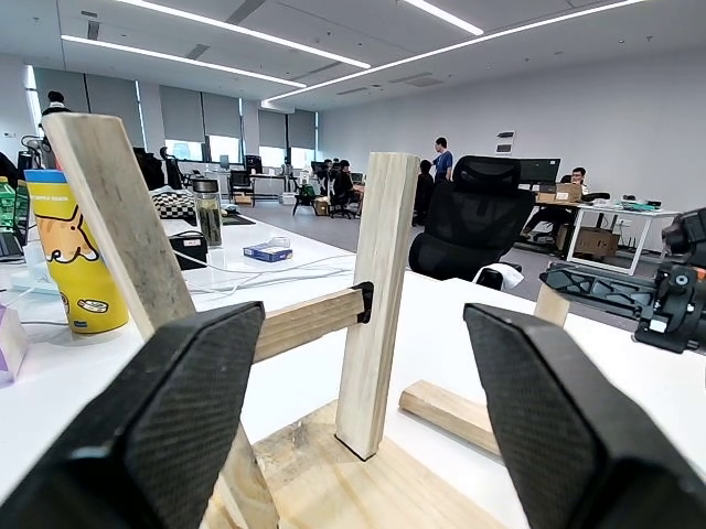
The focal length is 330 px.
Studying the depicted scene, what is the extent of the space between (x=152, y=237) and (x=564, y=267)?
0.277m

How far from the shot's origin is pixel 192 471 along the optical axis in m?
0.064

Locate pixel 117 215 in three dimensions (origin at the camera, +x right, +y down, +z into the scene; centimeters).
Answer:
(-8.7, -2.6, 12.0)

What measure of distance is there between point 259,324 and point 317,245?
0.973 meters

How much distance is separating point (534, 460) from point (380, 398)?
185 mm

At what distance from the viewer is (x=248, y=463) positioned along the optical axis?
168 millimetres

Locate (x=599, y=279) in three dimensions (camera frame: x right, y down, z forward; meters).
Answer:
(0.179, -0.006, 0.251)

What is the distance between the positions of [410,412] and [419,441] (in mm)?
37

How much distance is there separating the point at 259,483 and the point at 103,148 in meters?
0.167

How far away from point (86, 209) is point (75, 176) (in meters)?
0.012

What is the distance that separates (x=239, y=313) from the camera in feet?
0.282

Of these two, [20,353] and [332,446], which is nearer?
[332,446]

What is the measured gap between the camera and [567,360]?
6.2 cm

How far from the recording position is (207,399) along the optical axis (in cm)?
7.0

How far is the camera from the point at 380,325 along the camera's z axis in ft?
0.770

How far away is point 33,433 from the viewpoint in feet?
0.923

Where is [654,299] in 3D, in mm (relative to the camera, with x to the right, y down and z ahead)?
(201, 8, 228)

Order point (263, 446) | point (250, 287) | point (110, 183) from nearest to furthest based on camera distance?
point (110, 183) < point (263, 446) < point (250, 287)

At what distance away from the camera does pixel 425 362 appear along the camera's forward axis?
1.391 feet

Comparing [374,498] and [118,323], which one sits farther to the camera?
[118,323]

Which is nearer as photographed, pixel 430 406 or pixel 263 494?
pixel 263 494

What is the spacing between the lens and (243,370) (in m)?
0.086

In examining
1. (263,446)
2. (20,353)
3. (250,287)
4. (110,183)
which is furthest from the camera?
(250,287)
